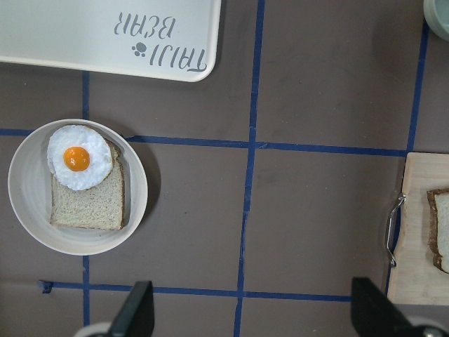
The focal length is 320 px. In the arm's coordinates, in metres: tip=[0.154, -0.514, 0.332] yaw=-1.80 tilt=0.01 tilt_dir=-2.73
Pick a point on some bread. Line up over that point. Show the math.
Bread: pixel (437, 196)
Going straight down, the gripper lands at: (234, 185)
Gap right in the image ≈ 0.295 m
Gap up in the image ≈ -0.019 m
Image right, in the arm's axes = (cos(yaw), sin(yaw)) = (cos(-1.80), sin(-1.80)) = (-0.227, -0.974)
Image up, in the arm's axes = (-sin(yaw), cos(yaw)) = (0.974, -0.227)
Move = gap right * image right + gap up * image up = 0.295 * (-0.227, -0.974) + (-0.019) * (0.974, -0.227) = (-0.085, -0.283) m
Target = tip + move = (0.154, -0.514) + (-0.085, -0.283) = (0.069, -0.797) m
Distance to move = sqrt((-0.085)^2 + (-0.283)^2) = 0.295 m
Lined up before moving (within 0.02 m)? 0.295 >= 0.02, so no
